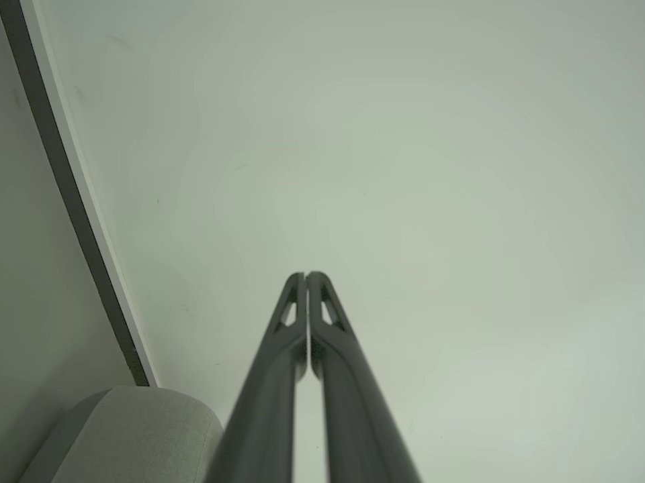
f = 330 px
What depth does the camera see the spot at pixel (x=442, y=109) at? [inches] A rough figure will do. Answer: approx. 23 in
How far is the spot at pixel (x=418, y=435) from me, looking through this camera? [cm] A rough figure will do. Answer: approx. 102 cm
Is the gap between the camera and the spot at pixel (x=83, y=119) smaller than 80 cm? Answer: yes
